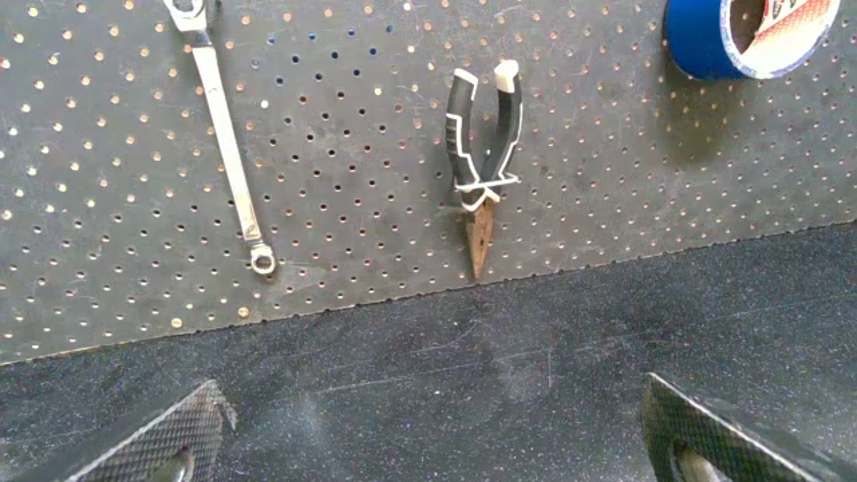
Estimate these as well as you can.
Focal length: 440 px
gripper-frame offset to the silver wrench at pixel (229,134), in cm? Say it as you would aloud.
fourteen centimetres to the left, one centimetre up, twenty-one centimetres forward

